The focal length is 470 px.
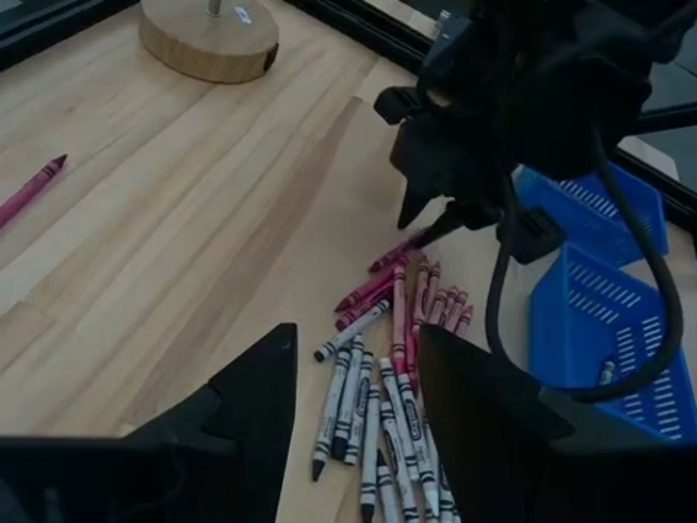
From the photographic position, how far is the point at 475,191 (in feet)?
1.117

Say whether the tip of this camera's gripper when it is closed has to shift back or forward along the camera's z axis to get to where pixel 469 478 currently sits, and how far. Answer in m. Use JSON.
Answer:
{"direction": "back", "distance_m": 0.030}

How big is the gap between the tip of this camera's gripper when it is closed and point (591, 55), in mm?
199

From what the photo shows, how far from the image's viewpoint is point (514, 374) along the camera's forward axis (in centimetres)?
8.0

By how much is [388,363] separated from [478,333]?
10.1cm

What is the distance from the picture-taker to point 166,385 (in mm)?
279

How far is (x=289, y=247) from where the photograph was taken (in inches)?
14.91

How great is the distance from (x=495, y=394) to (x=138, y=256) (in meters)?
0.303

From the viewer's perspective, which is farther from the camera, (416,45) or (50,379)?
(416,45)

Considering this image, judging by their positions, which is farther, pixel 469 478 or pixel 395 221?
pixel 395 221

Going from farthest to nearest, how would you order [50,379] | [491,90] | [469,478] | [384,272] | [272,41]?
1. [272,41]
2. [384,272]
3. [491,90]
4. [50,379]
5. [469,478]

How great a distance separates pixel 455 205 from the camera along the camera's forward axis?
36.9 cm

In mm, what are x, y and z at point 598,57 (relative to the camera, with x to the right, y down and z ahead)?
(116, -95, 226)

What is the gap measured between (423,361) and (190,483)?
0.225 feet

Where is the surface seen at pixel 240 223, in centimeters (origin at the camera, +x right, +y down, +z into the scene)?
(-8.7, -3.1, 37.4)

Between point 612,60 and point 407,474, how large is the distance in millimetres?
256

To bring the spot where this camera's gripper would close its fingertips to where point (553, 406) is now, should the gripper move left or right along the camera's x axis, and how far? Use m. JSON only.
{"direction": "right", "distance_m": 0.026}

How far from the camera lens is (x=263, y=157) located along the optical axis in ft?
1.400

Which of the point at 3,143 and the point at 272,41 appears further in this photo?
the point at 272,41

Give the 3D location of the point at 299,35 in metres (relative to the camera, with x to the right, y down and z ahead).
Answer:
(-0.060, -0.277, 0.575)

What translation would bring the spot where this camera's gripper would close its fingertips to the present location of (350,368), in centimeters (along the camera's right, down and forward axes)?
(-0.2, 5.4, 21.9)

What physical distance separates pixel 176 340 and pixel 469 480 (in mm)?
256

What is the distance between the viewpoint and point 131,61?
1.425ft

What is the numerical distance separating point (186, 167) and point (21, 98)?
0.465 ft

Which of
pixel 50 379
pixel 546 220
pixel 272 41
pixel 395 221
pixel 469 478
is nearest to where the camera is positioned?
pixel 469 478

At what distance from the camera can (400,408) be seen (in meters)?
0.324

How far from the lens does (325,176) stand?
1.457 ft
